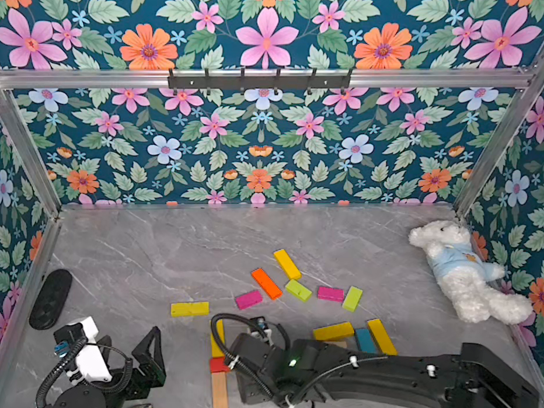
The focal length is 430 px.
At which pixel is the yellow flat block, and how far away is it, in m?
(201, 308), 1.014 m
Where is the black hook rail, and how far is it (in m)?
(279, 81), 0.935 m
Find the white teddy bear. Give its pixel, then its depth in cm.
(453, 255), 99.2 cm
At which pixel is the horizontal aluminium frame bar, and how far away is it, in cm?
(1, 78), 94.7 cm
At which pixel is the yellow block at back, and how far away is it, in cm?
(285, 261), 109.4 cm
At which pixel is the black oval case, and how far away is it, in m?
(52, 295), 1.008 m
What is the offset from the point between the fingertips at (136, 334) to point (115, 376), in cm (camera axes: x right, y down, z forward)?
-0.5, 3.7, -10.1
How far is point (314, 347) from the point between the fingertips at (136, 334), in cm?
28.1
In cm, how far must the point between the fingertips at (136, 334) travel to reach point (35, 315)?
42.0
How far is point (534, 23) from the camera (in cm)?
87.7
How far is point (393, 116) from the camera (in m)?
1.05
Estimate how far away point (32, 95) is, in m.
1.00
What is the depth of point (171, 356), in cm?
93.3
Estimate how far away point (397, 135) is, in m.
1.09
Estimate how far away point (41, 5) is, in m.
0.84
